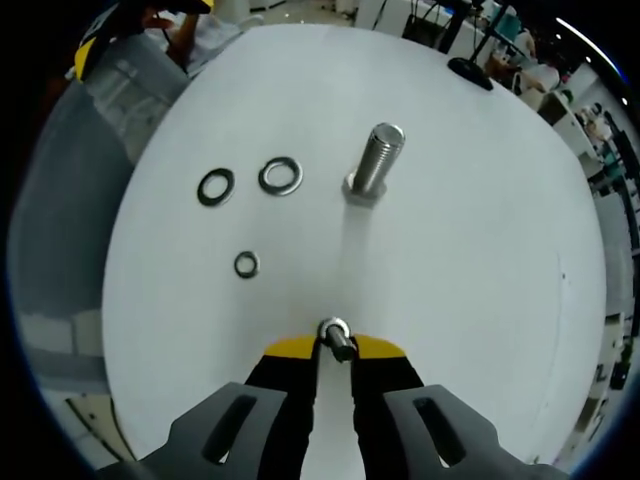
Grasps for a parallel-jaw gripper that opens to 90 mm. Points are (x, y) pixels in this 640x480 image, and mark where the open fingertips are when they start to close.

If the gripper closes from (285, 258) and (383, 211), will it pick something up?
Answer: No

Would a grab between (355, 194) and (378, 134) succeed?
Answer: Yes

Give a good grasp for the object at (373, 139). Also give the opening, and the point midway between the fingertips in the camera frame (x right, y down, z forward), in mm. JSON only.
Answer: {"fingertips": [[340, 134], [409, 204]], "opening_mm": 65, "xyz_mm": [29, -49, 125]}

